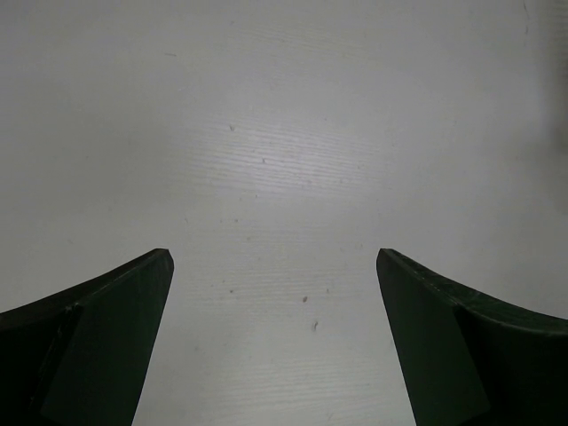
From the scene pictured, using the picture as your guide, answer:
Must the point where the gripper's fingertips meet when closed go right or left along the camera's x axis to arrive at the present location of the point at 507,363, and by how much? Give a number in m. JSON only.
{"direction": "right", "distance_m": 0.047}

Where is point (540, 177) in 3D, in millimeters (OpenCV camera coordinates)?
(326, -52, 440)

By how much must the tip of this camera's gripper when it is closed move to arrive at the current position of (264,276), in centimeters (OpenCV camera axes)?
(-1.5, 3.7, 16.8)

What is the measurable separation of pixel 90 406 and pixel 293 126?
0.288 m

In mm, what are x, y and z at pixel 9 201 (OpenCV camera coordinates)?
(-209, -13, 259)

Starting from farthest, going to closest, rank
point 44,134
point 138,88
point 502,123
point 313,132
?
point 502,123, point 313,132, point 138,88, point 44,134

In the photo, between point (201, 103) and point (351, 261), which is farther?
point (351, 261)

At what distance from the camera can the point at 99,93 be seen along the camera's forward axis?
0.283 metres

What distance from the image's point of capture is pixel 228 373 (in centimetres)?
30.2

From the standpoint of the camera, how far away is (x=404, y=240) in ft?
1.207

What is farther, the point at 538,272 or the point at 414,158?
the point at 538,272

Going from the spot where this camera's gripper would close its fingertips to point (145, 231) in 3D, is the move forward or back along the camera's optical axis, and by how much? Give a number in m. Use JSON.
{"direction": "forward", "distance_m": 0.139}

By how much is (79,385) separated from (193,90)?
0.273 metres

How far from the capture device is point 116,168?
0.284 meters

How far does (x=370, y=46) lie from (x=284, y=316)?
0.293m

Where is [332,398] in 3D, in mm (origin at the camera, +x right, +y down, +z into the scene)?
(44, 174, 331)

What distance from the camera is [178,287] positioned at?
0.964 ft

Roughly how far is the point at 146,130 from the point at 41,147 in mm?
80

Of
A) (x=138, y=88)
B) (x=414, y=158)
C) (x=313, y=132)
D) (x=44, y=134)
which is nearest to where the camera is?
(x=44, y=134)

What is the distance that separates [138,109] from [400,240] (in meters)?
0.281

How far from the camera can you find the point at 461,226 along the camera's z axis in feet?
1.291

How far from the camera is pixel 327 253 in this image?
1.112 ft

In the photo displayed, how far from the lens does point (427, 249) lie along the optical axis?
376mm

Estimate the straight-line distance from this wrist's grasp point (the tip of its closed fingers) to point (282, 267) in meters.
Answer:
0.177

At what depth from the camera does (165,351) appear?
287 millimetres

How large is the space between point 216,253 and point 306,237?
0.284 ft

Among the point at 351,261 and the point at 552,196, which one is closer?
the point at 351,261
